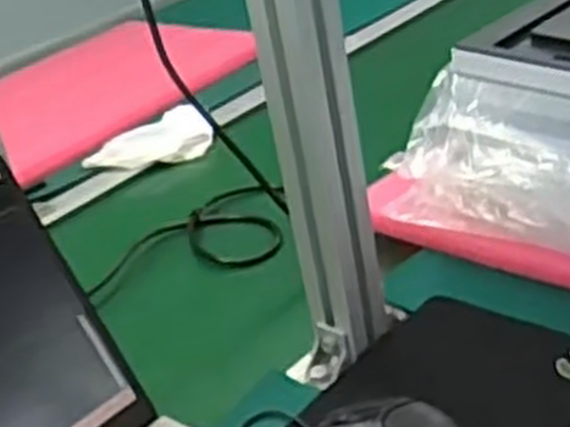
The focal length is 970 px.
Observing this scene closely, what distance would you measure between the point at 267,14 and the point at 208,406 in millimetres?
284

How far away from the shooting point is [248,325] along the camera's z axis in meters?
0.818

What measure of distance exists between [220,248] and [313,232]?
0.293 metres

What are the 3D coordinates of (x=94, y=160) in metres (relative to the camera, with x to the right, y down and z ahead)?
(-0.213, -0.059, 1.153)

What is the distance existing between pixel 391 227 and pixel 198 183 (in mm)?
276

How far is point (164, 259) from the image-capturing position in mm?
951

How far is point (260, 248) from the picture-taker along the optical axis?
3.094 ft

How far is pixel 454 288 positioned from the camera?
0.784 m

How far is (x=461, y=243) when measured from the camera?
811 mm

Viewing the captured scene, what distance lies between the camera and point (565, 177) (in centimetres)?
73.3

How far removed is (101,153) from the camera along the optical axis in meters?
1.157

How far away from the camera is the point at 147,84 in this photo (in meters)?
1.160

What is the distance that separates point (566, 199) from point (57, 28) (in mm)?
1248

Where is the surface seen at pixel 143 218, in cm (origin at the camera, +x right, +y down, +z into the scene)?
(-13.9, 0.7, 99.6)

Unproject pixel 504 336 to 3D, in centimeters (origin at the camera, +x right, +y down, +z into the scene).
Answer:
(16.6, 9.2, 71.8)

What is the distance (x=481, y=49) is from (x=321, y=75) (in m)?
0.256

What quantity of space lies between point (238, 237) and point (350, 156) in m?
0.320

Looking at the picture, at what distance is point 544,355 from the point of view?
687mm
